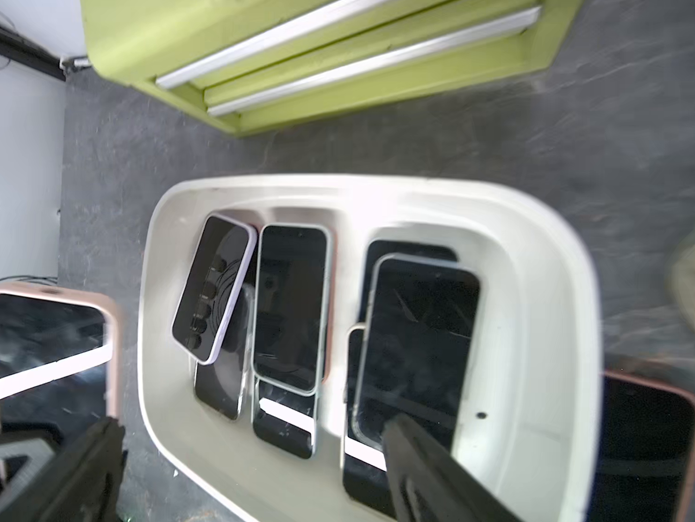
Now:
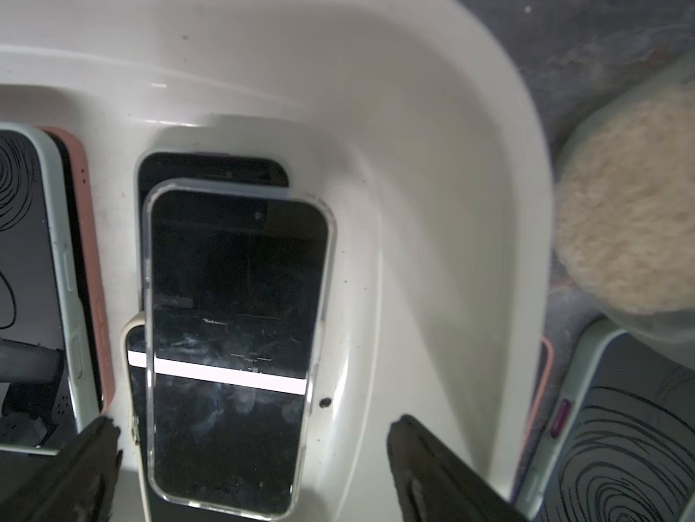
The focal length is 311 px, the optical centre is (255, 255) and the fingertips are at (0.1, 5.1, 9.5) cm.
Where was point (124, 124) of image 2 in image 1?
[360, 225]
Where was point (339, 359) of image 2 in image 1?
[492, 380]
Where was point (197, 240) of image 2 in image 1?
[401, 284]
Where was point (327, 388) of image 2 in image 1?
[482, 401]
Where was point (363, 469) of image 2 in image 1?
[510, 477]
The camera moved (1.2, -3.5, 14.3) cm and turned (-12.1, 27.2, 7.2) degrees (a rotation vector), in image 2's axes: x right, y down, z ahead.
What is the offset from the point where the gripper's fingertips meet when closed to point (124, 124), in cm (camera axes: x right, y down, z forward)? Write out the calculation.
Match in image 1: (360, 225)
Lens distortion: small
Without the rotation = (360, 225) rotated by (12.1, -27.2, -7.2) degrees = (200, 154)
Shift in x = 200 − 124 = 76 px
Pixels from centre = 200 − 255 = -55 px
Depth = (focal length × move right − pixels from centre × move ahead) ÷ shift = (311 × 1.2 − (-55) × 14.3) ÷ 76 = (373.2 − (-786.5)) ÷ 76 = 1159.7 ÷ 76 = 15.3 cm
Right of the camera ≈ -6.5 cm
Down from the camera ≈ -6.0 cm
From the fingertips = (right, down, depth) − fingertips = (-6.5, -6.0, 15.3) − (0.1, 5.1, 9.5) = (-6.6, -11.1, 5.8) cm
Between the fingers? no
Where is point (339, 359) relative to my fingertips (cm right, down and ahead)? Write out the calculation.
Match in image 1: (492, 380)
Lens distortion: small
Without the rotation = (492, 380) rotated by (12.1, -27.2, -7.2) degrees = (312, 276)
Shift in y = 276 − 359 = -83 px
Pixels from centre = 276 − 255 = 21 px
Depth = (focal length × move down − pixels from centre × move ahead) ÷ shift = (311 × (-3.5) − 21 × 14.3) ÷ (-83) = (-1088.5 − 300.3) ÷ (-83) = -1388.8 ÷ (-83) = 16.7 cm
Right of the camera ≈ 4.5 cm
Down from the camera ≈ 5.2 cm
From the fingertips = (right, down, depth) − fingertips = (4.5, 5.2, 16.7) − (0.1, 5.1, 9.5) = (4.4, 0.1, 7.2) cm
Between the fingers? no
